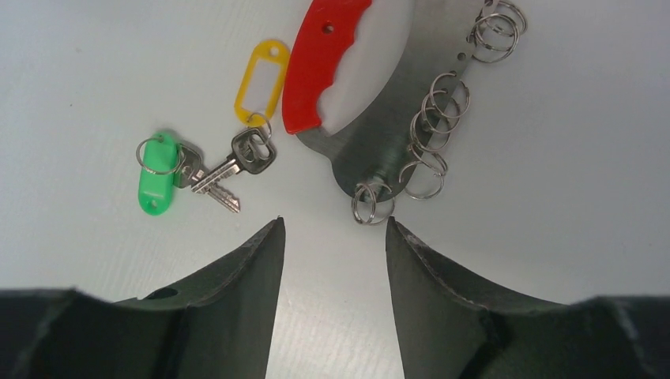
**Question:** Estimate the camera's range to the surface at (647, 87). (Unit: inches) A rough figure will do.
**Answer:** 7

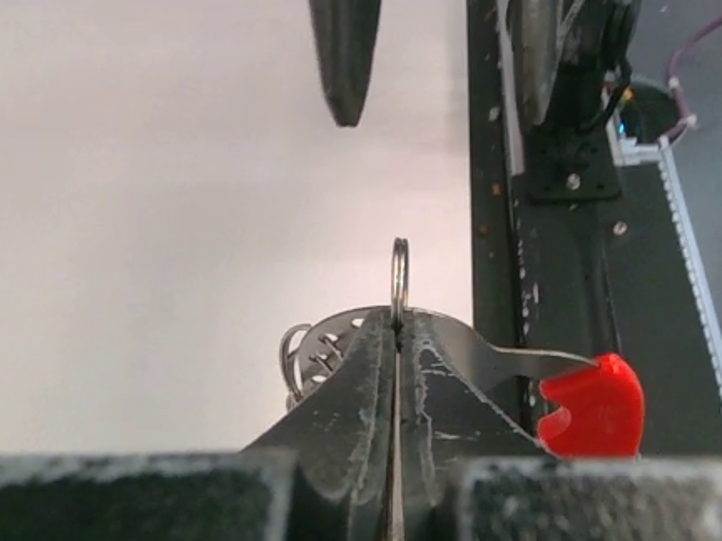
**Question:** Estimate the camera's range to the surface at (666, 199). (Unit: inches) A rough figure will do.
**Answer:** 21

